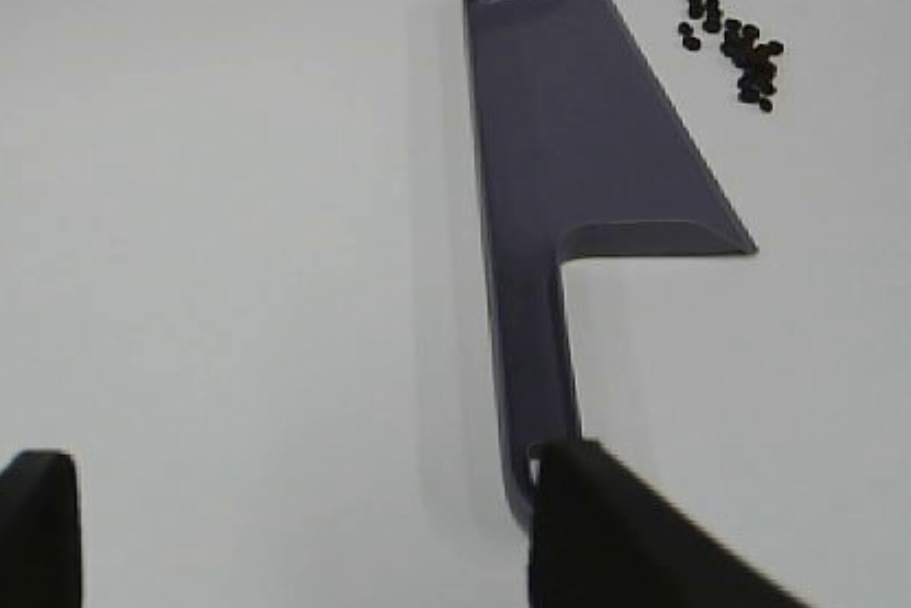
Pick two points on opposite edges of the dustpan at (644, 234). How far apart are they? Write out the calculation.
Actual size ≈ 10.9 cm
Edges: (484, 249), (742, 225)
Size in pixels = √((742 − 484)² + (249 − 225)²) = 259 px
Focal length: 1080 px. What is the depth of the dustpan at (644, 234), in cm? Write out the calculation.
Distance from the camera = focal length × actual size / size in pixels = 1080 × 10.9 / 259 = 45.5 cm
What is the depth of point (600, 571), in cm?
9.8
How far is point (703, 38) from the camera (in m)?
0.539
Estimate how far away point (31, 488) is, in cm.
10.3
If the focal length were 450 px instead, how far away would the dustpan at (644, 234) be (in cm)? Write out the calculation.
Distance from the camera = focal length × actual size / size in pixels = 450 × 10.9 / 259 = 18.9 cm
